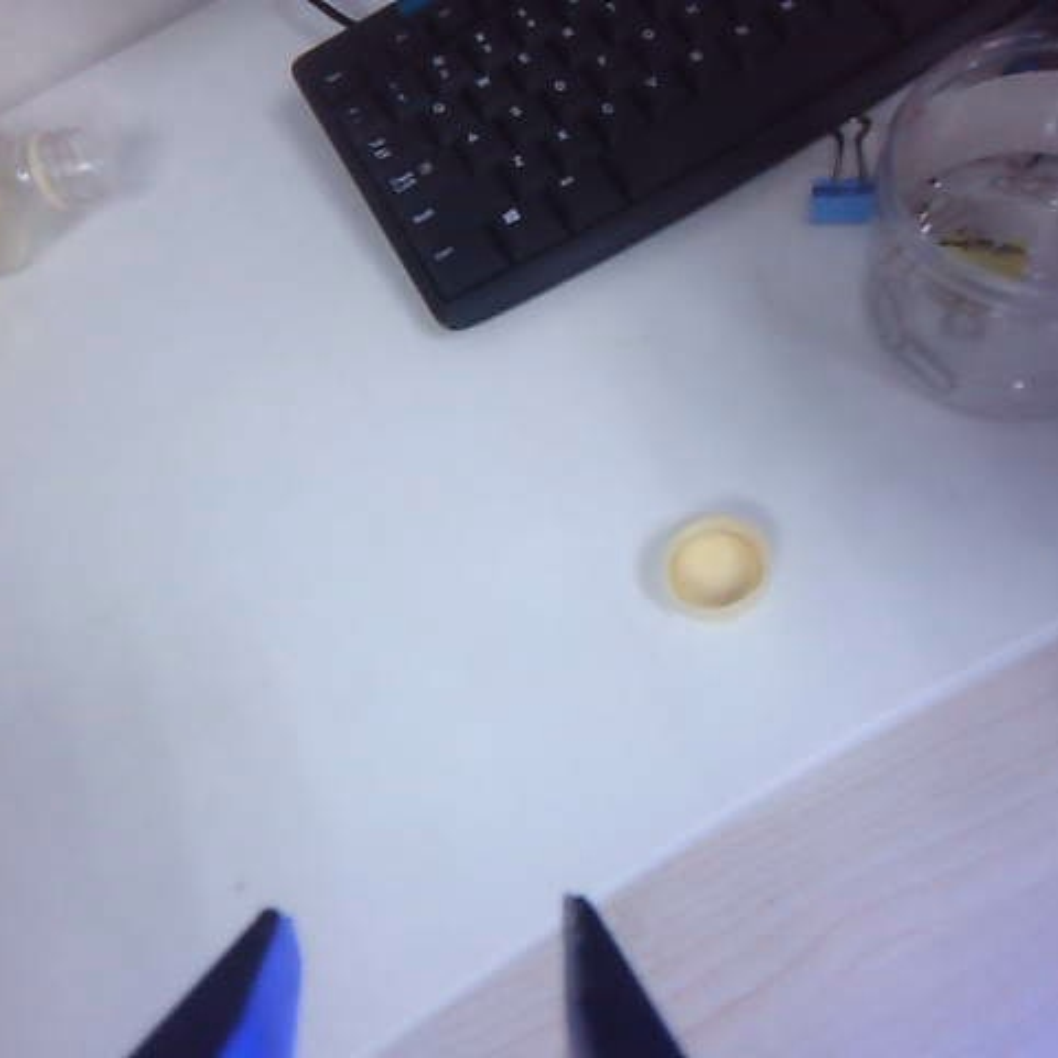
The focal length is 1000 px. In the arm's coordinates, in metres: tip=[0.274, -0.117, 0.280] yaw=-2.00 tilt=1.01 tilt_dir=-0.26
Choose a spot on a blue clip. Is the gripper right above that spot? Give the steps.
Blue clip: pixel (845, 199)
Spot straight below the gripper: (693, 1025)
Error right in the image ≈ 0.074 m
Error up in the image ≈ 0.264 m
Image right, in the arm's axes = (cos(yaw), sin(yaw)) = (cos(-2.00), sin(-2.00)) = (-0.416, -0.909)
Image up, in the arm's axes = (-sin(yaw), cos(yaw)) = (0.909, -0.416)
Move = error right × image right + error up × image up = 0.074 × (-0.416, -0.909) + 0.264 × (0.909, -0.416) = (0.209, -0.177) m
Goal = tip + move = (0.274, -0.117) + (0.209, -0.177) = (0.483, -0.294) m
Distance to move = √(0.209² + (-0.177)²) = 0.274 m
Lined up (within 0.02 m)? 0.274 ≥ 0.02, so no
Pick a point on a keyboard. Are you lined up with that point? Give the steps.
Keyboard: pixel (516, 137)
Spot straight below the gripper: (693, 1025)
Error right in the image ≈ -0.041 m
Error up in the image ≈ 0.297 m
Image right, in the arm's axes = (cos(yaw), sin(yaw)) = (cos(-2.00), sin(-2.00)) = (-0.416, -0.909)
Image up, in the arm's axes = (-sin(yaw), cos(yaw)) = (0.909, -0.416)
Move = error right × image right + error up × image up = -0.041 × (-0.416, -0.909) + 0.297 × (0.909, -0.416) = (0.287, -0.086) m
Goal = tip + move = (0.274, -0.117) + (0.287, -0.086) = (0.561, -0.203) m
Distance to move = √(0.287² + (-0.086)²) = 0.300 m
Lined up (within 0.02 m)? 0.300 ≥ 0.02, so no
